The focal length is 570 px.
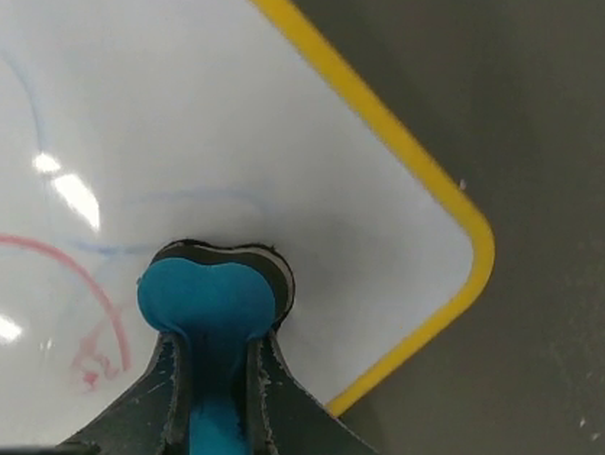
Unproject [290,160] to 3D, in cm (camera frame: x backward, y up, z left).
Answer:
(-15.6, 1.8, 0.4)

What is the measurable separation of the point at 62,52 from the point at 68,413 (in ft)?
0.342

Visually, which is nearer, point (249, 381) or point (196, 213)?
point (249, 381)

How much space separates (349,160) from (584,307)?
0.093 m

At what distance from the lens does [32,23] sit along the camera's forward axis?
139mm

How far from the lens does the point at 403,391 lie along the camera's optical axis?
0.652 feet

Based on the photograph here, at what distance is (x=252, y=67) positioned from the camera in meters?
0.151

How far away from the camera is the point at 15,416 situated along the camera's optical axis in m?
0.160

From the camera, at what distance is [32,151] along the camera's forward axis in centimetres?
14.7

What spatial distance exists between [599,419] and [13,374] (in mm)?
181

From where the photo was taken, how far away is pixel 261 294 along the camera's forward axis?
130mm

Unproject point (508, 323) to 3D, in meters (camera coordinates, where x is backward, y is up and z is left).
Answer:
(-0.193, -0.032, -0.067)

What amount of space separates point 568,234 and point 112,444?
0.535 ft

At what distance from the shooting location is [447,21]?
0.207m

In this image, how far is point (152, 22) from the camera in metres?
0.145

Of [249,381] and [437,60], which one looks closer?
[249,381]

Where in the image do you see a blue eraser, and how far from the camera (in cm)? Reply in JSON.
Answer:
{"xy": [209, 300], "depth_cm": 13.0}

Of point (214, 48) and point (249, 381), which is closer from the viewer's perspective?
point (249, 381)
